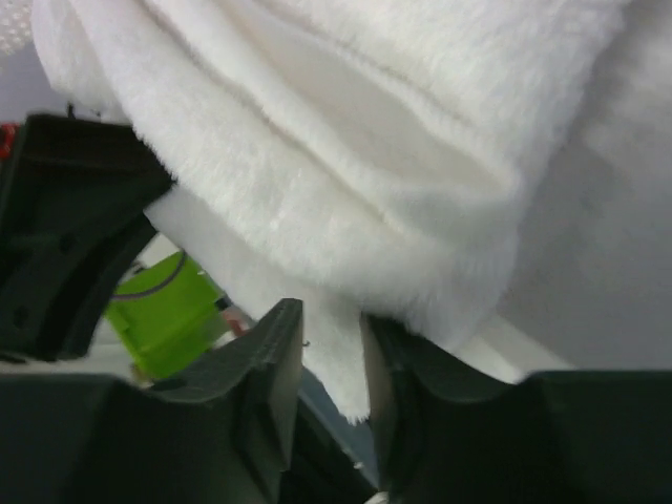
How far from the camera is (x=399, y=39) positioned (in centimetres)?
9.9

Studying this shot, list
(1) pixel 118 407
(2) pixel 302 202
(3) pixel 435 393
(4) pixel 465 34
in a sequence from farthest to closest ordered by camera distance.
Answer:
(2) pixel 302 202, (4) pixel 465 34, (3) pixel 435 393, (1) pixel 118 407

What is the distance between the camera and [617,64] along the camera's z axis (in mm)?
71

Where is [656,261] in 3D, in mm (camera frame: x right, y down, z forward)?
(68, 2, 86)

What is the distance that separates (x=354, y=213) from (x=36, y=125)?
6.19 inches

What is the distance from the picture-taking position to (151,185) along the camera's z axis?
192 millimetres

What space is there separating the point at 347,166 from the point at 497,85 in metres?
0.044

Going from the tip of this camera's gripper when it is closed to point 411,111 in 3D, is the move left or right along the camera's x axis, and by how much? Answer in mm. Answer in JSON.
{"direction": "right", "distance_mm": 23}

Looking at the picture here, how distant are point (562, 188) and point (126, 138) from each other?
0.185 metres

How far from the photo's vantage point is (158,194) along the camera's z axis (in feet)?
0.648

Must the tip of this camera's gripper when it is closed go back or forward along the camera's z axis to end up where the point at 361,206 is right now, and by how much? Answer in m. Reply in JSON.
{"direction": "back", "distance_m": 0.031}

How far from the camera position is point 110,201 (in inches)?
7.18

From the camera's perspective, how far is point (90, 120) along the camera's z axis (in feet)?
0.627

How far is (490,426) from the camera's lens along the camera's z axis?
0.038 meters

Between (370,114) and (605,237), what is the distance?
0.215 feet

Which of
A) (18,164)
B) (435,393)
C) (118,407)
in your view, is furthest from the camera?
(18,164)

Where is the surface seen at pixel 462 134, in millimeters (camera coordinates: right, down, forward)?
(30, -27, 97)

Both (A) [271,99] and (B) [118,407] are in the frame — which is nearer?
(B) [118,407]

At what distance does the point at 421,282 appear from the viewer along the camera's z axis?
11.0 cm

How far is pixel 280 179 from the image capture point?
12.6 centimetres

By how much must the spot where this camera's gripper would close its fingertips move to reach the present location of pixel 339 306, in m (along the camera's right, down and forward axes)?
(0.005, 0.001, -0.005)

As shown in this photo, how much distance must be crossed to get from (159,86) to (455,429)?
0.142 meters

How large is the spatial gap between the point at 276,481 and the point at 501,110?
0.091m

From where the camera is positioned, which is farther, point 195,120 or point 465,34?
point 195,120

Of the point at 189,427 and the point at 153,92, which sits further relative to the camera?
the point at 153,92

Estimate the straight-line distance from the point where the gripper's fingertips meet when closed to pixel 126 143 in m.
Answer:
0.126

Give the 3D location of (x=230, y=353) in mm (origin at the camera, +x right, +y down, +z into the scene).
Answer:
(-23, 23, 91)
